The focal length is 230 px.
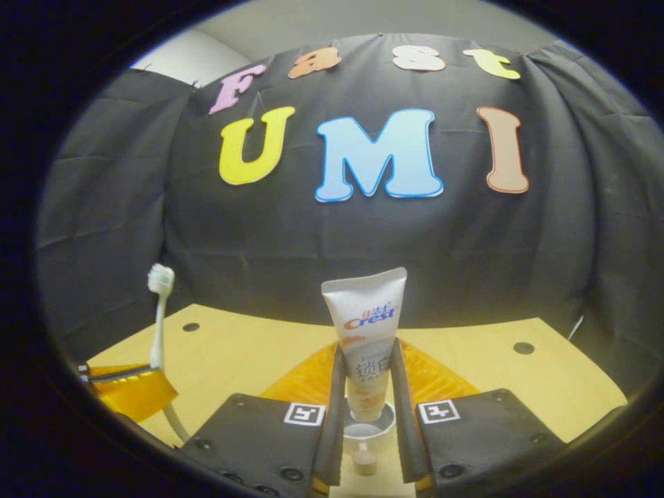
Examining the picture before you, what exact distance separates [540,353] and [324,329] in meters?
0.53

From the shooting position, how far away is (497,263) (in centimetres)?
48.3

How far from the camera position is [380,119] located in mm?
545

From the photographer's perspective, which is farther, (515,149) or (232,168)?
(232,168)

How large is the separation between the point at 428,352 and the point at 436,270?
0.25m

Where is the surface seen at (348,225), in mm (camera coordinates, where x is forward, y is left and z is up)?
(605, -43, 72)

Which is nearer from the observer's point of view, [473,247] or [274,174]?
[473,247]

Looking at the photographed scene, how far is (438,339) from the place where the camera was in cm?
43.2

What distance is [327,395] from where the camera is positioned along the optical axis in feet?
0.26

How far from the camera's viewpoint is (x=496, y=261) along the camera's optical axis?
0.48 meters

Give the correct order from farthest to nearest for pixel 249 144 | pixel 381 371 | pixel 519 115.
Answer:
pixel 249 144, pixel 519 115, pixel 381 371

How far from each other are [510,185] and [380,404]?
63.4 centimetres

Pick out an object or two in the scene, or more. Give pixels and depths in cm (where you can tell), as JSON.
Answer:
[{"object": "light wooden tabletop", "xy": [510, 377], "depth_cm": 24.1}, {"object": "white cup", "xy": [371, 430]}, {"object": "white toothpaste tube", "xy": [366, 332], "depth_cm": 11.1}]

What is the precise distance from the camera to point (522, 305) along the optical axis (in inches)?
18.22

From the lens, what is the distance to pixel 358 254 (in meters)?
0.60

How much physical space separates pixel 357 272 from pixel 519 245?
1.554ft

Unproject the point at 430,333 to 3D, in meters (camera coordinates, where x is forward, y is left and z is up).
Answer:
(0.467, -0.233, -0.233)

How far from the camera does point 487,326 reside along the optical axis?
17.50 inches
